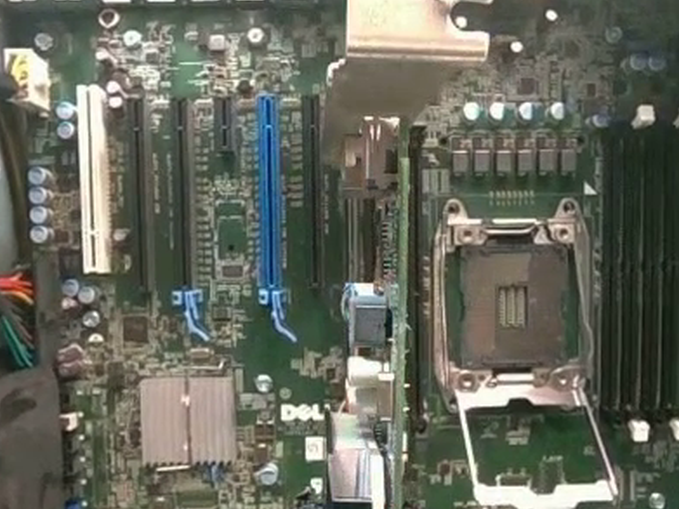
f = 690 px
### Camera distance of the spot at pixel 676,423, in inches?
Approximately 12.6 inches

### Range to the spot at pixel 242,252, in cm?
Approximately 33.1 centimetres

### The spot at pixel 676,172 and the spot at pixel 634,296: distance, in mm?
Approximately 63 millimetres

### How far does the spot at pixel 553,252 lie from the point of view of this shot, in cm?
Approximately 33.4 centimetres

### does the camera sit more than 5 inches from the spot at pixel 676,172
Yes

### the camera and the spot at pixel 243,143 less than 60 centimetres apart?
Yes

